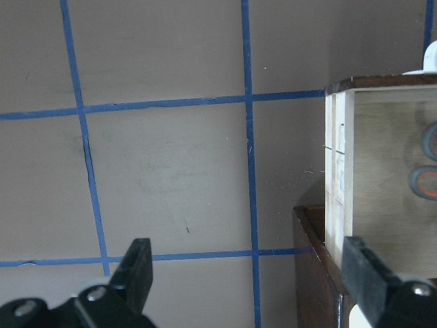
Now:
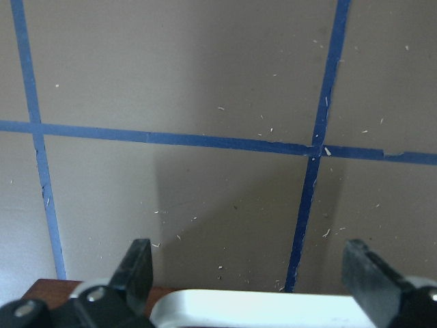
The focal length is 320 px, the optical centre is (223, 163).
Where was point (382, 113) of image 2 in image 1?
out of view
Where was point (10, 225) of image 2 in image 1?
[221, 173]
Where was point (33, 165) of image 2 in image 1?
[243, 124]
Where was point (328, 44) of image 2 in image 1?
[424, 21]
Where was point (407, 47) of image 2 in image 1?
out of view
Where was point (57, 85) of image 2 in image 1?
[264, 68]
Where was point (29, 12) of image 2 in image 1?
[251, 27]
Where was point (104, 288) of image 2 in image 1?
on the gripper
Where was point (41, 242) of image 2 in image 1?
[241, 183]
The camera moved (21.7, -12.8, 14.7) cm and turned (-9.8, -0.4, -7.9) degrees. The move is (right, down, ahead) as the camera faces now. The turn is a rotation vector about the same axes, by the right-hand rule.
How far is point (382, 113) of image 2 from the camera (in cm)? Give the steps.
Match in image 1: out of view, so can't triangulate
Estimated depth ≈ 24.9 cm
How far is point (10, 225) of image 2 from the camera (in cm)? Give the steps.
Match in image 1: (221, 173)
Lens distortion: small
Without the rotation = (221, 173) rotated by (9.8, 0.4, 7.9) degrees = (226, 118)
Parallax in x = 226 − 10 = 216 px
Pixels from centre = 226 − 223 = 3 px
Depth = (focal length × move right − pixels from centre × move ahead) / parallax = (320 × 21.7 − 3 × 14.7) / 216 = (6944 − 44.1) / 216 = 6899.9 / 216 = 31.9 cm
